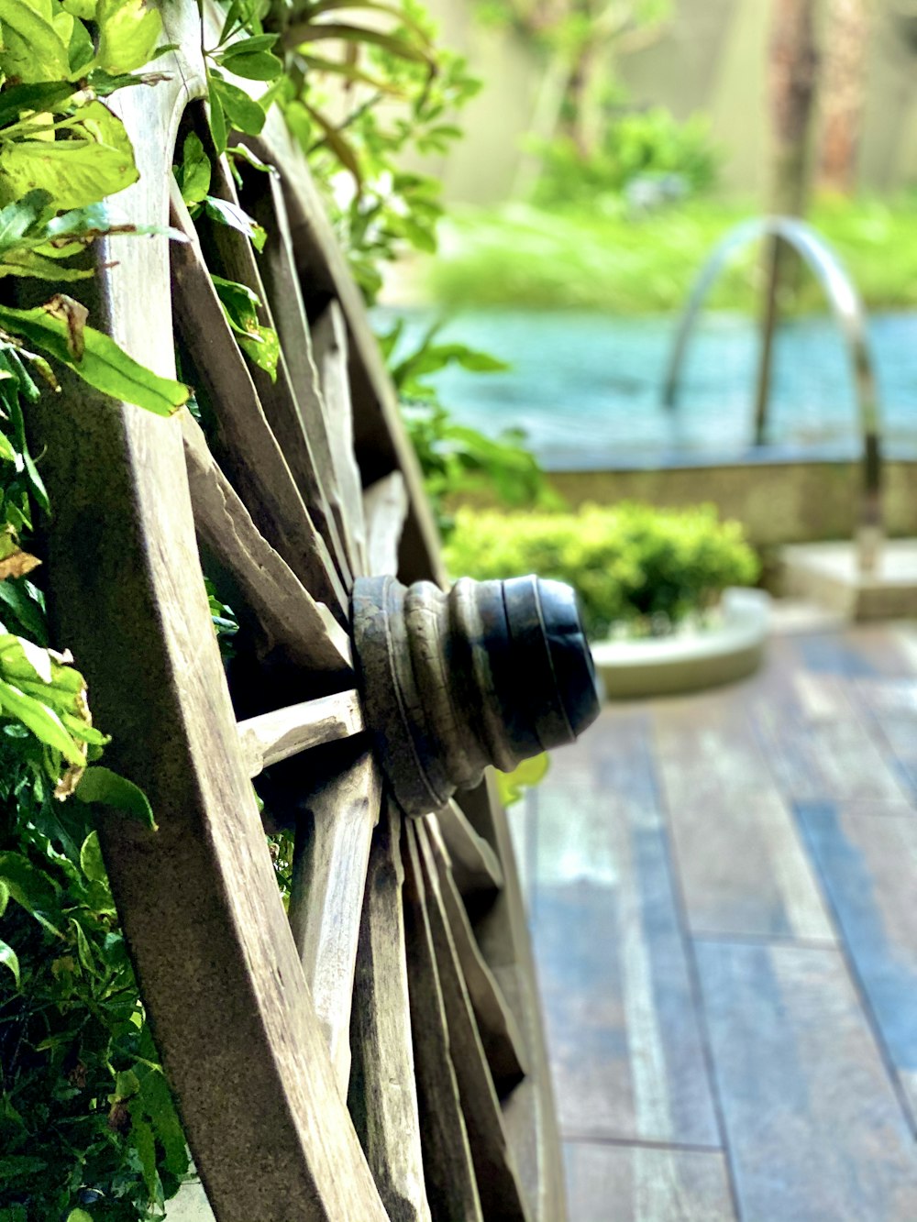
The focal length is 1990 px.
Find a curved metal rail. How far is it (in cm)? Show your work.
Position in the image: (849, 334)
Edges: (744, 221), (876, 561)
Apparent span = √((876 − 744)² + (561 − 221)²) = 365 px
Actual span ≈ 90.5 cm
Distance = focal length × actual span ÷ apparent span = 1990 × 90.5 ÷ 365 = 493.4 cm
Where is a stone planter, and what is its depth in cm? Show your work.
Position in the image: (689, 653)
Edges: (603, 683), (768, 624)
Apparent span = √((768 − 603)² + (683 − 624)²) = 175 px
Actual span ≈ 38.1 cm
Distance = focal length × actual span ÷ apparent span = 1990 × 38.1 ÷ 175 = 433.3 cm
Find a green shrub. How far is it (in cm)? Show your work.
Position in the image: (613, 558)
Edges: (449, 544), (757, 571)
Apparent span = √((757 − 449)² + (571 − 544)²) = 309 px
Actual span ≈ 70.2 cm
Distance = focal length × actual span ÷ apparent span = 1990 × 70.2 ÷ 309 = 452.1 cm
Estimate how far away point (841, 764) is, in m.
3.872
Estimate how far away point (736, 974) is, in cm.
303.0
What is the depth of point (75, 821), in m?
1.585
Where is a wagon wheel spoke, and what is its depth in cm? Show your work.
Position in the image: (245, 423)
Edges: (175, 188), (344, 621)
Apparent span = √((344 − 175)² + (621 − 188)²) = 465 px
Actual span ≈ 40.3 cm
Distance = focal length × actual span ÷ apparent span = 1990 × 40.3 ÷ 465 = 172.5 cm
